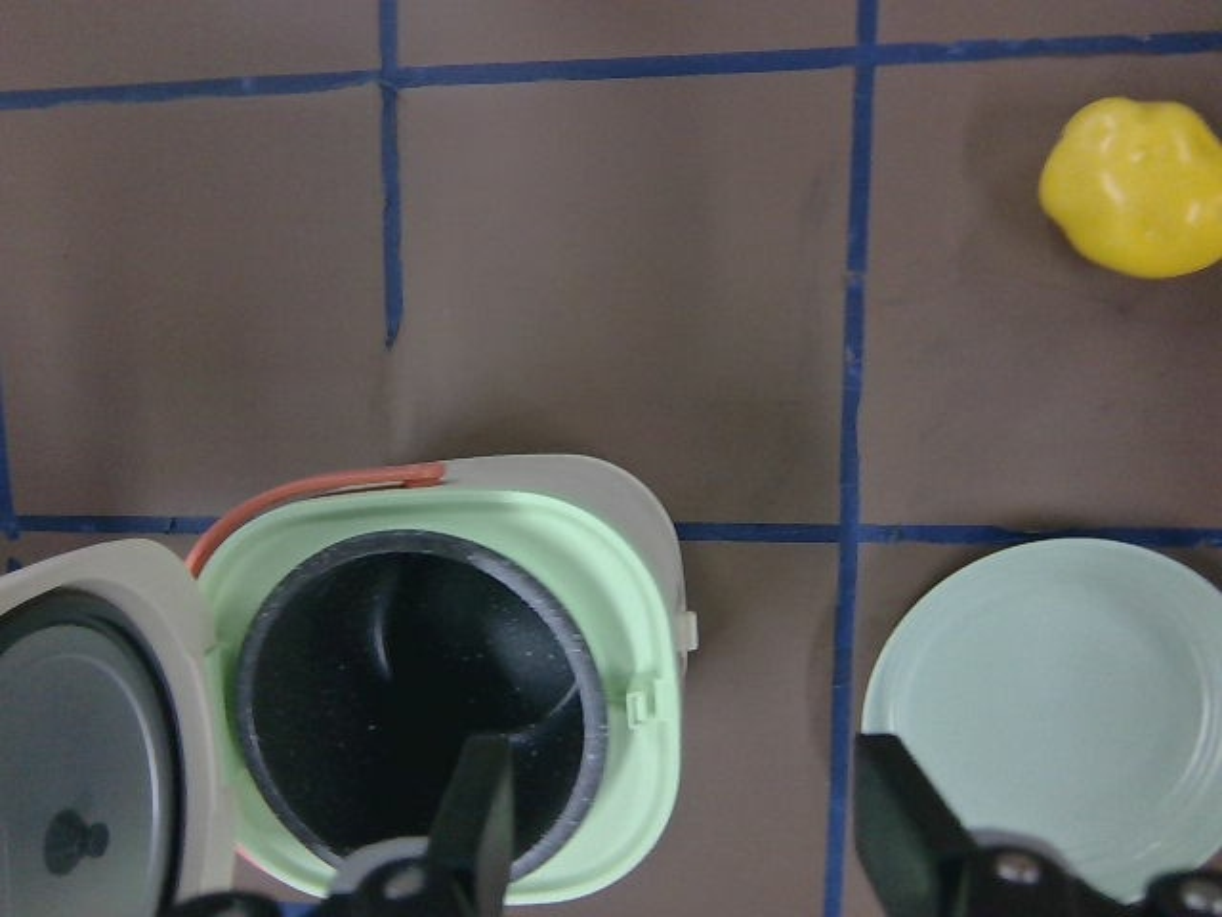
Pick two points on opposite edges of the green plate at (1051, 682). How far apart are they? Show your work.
True size ≈ 16.7 cm
Edge pixels: (1011, 833), (1145, 550)
Size in pixels = sqrt((1145 - 1011)^2 + (833 - 550)^2) = 313 px
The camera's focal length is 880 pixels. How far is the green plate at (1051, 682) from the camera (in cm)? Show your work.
Distance from the camera = focal length * true size / size in pixels = 880 * 16.7 / 313 = 47.0 cm
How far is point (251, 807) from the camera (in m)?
0.34
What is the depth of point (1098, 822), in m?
0.47
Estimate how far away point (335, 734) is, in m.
0.37
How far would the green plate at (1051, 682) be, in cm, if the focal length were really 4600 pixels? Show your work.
Distance from the camera = focal length * true size / size in pixels = 4600 * 16.7 / 313 = 245.4 cm
